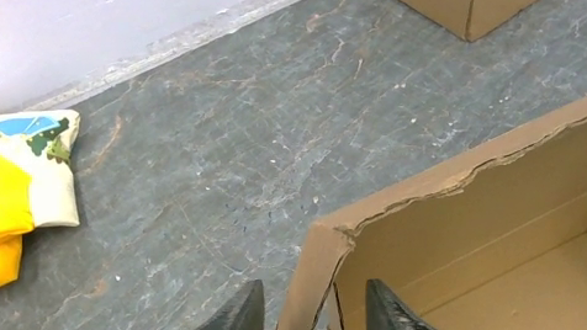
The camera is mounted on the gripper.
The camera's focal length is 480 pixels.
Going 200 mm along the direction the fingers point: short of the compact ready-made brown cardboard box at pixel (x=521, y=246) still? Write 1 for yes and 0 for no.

0

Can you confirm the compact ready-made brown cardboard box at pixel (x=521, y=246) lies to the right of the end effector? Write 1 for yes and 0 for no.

1

